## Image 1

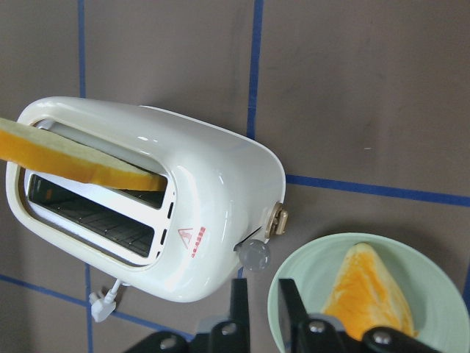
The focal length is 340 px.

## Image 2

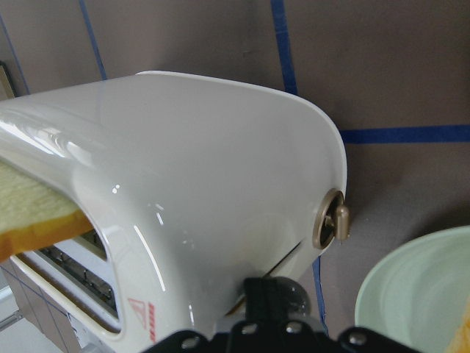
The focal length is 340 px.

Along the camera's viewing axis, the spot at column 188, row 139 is 16.3 cm out.
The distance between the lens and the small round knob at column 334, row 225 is 20.3 cm.
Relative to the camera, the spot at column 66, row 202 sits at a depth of 15.7 cm.
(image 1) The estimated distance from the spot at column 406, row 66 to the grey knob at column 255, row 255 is 23.5 cm.
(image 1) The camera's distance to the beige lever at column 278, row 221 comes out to 34.6 cm.
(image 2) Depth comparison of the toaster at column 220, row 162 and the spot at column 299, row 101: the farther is the spot at column 299, row 101.
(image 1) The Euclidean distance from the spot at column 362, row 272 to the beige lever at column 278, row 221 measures 9.7 cm.
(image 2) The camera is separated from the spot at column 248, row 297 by 14.1 cm.
